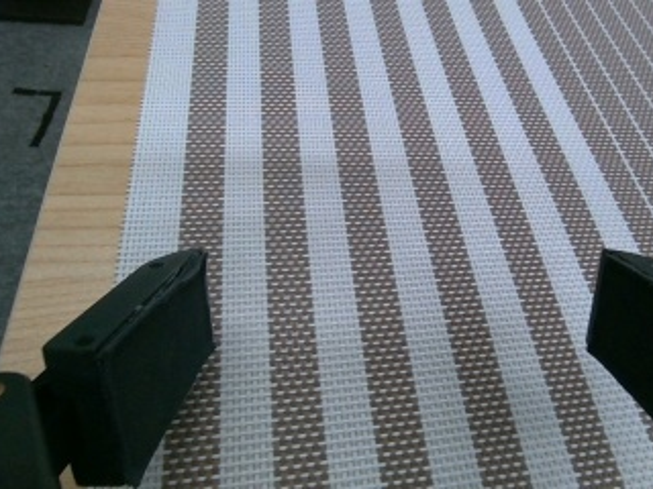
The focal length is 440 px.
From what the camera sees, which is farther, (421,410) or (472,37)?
(472,37)

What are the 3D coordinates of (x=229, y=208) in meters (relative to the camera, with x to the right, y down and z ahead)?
(-0.027, -0.010, 0.128)

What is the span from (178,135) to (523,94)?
0.405 ft

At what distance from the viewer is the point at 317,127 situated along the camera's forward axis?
0.476 ft

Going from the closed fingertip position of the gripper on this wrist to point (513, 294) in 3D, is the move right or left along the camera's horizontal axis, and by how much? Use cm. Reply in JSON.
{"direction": "right", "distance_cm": 3.4}

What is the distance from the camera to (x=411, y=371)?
0.108 metres

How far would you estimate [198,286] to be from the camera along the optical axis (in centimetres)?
8.5

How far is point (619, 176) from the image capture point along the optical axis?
14.5 cm

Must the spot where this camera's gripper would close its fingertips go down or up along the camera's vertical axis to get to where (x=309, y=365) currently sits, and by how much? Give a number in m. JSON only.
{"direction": "down", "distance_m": 0.022}

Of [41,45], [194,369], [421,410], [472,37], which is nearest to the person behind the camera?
[194,369]

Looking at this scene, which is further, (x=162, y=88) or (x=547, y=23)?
(x=547, y=23)

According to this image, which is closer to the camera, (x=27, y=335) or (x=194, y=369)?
(x=194, y=369)

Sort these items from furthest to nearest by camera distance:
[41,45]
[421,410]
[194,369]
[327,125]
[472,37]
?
[41,45] → [472,37] → [327,125] → [421,410] → [194,369]

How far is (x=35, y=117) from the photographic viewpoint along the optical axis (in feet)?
3.152

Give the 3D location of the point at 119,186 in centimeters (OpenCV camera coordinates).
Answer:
(-5.8, -1.6, 13.0)

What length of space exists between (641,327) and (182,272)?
0.275 feet

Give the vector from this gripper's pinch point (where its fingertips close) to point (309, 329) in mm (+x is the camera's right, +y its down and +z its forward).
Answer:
(-23, 14, 0)

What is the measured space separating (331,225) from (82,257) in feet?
0.214

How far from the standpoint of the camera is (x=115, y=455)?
0.064 meters

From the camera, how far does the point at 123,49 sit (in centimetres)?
15.7

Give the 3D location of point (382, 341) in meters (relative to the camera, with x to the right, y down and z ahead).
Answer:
(0.014, 0.025, 0.112)

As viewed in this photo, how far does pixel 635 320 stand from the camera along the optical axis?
77mm

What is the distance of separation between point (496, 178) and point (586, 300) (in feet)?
0.153

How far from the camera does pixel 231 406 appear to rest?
10.2 centimetres

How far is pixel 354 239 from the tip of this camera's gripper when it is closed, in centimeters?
1.9

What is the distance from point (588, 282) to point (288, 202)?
91mm

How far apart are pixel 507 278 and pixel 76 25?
129.5cm
